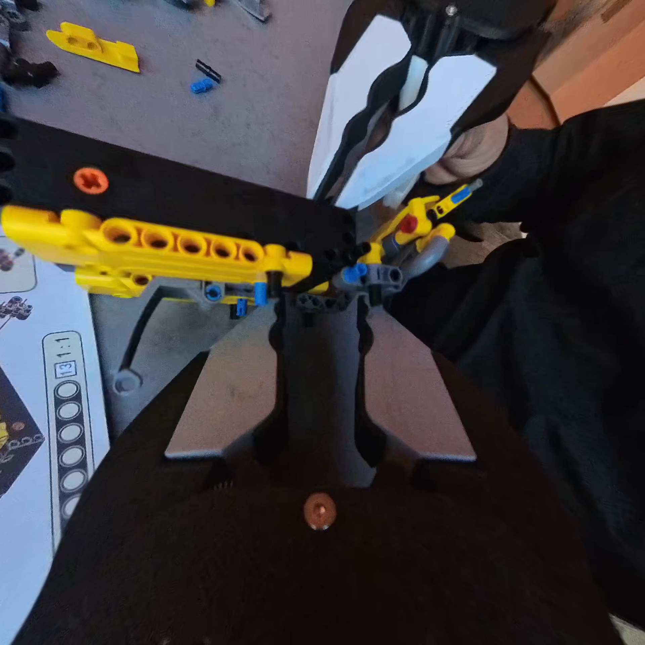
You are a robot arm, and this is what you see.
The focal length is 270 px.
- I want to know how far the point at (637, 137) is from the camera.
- Estimated at 9.6 inches.
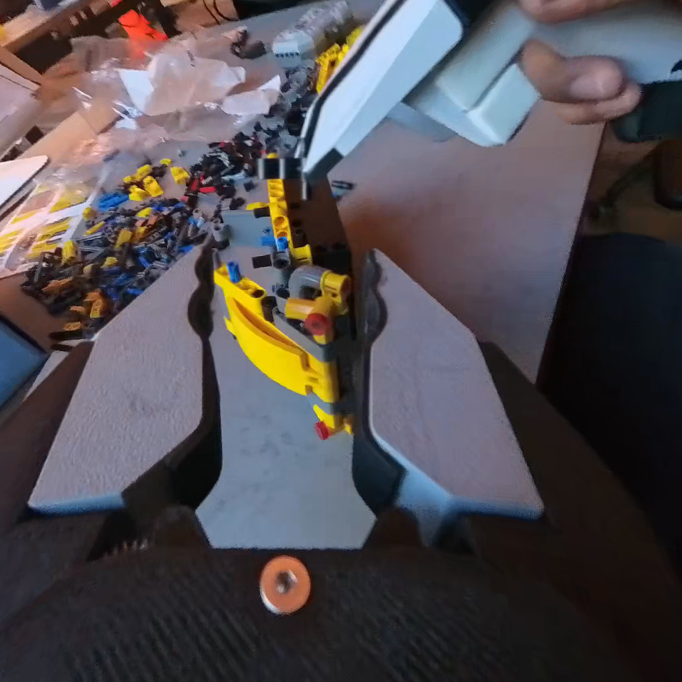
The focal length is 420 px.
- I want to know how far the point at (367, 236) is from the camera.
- Estimated at 10.6 inches.
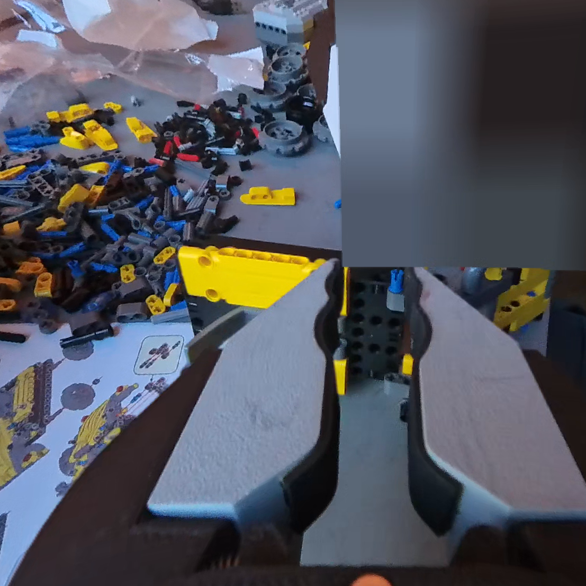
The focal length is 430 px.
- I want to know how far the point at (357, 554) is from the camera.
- Estimated at 6.7 inches.
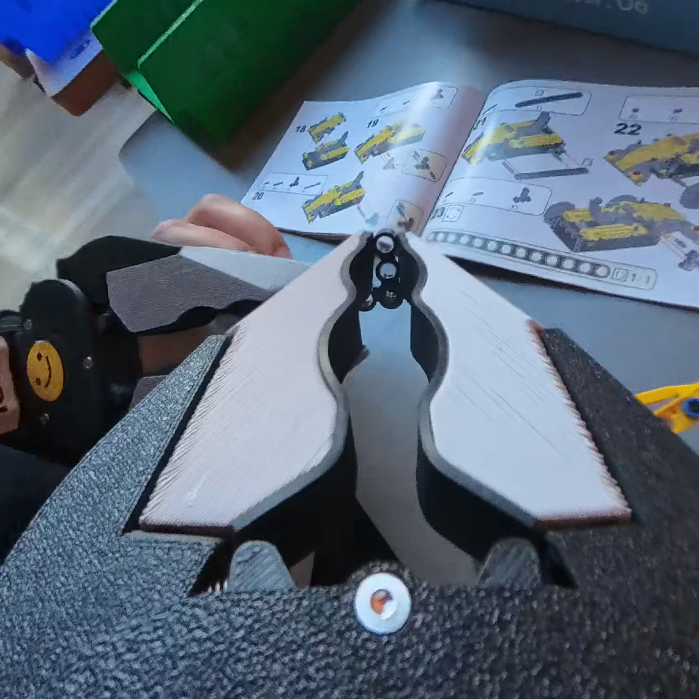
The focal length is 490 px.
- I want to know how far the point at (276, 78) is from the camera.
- Estimated at 17.7 inches.
